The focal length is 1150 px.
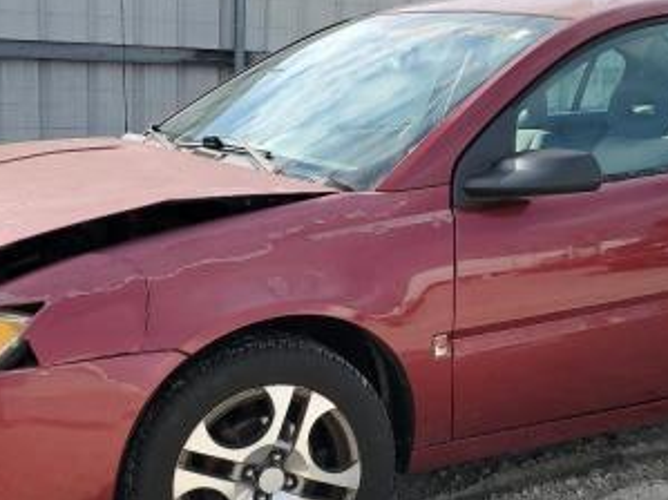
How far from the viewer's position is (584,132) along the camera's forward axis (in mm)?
3614

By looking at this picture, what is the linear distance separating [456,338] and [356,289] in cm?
37

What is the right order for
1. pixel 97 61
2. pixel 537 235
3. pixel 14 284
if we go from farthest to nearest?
pixel 97 61
pixel 537 235
pixel 14 284

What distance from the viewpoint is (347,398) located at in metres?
3.10

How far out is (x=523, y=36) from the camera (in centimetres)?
364

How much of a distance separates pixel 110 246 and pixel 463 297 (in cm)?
100

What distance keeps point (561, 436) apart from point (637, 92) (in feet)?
3.79

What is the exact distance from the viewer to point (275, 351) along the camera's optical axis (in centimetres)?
300

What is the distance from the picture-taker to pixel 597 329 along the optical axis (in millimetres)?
3518

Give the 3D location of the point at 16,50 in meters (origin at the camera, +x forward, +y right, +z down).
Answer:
(7.73, -2.07, -1.30)

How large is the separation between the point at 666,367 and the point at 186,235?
171cm

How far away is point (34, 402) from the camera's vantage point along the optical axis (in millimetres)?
2734

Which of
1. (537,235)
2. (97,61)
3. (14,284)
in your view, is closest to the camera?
(14,284)

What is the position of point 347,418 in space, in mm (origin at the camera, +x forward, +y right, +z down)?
(3116, 37, 462)

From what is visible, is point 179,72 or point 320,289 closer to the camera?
point 320,289

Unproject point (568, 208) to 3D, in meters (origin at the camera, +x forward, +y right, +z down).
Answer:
(3.44, 0.71, -0.12)

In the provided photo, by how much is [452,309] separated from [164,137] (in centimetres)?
140

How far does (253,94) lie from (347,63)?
37 centimetres

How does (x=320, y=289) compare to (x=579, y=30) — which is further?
(x=579, y=30)

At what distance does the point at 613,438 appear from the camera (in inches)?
173

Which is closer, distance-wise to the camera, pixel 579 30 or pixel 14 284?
pixel 14 284

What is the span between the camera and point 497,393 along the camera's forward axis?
11.1 feet

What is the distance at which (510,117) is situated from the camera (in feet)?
11.2
